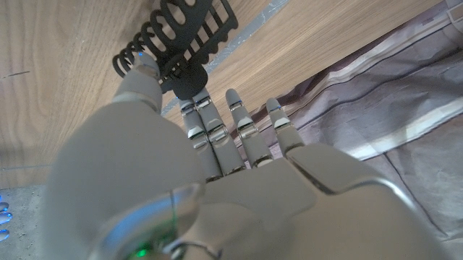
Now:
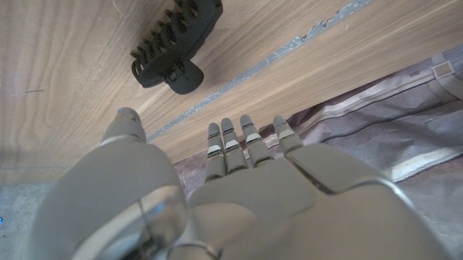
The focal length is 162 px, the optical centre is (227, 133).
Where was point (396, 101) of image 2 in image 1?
[407, 55]
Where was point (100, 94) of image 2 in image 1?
[90, 72]
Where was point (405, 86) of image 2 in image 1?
[417, 36]
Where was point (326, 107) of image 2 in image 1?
[330, 73]
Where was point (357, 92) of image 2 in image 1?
[363, 53]
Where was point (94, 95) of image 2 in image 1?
[83, 75]
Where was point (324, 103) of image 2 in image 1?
[328, 69]
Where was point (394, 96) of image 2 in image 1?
[405, 49]
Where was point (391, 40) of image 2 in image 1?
out of view
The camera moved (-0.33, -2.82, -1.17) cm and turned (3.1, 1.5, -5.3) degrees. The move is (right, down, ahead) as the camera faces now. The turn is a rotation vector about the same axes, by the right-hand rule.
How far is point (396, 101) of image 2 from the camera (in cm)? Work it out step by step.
In image 1: (407, 55)
Lens distortion: small, but non-square pixels can throw off triangulation
Depth ≈ 35.0 cm
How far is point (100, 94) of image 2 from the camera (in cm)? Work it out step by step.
In image 1: (90, 72)
Lens distortion: small, but non-square pixels can throw off triangulation
Depth ≈ 22.0 cm
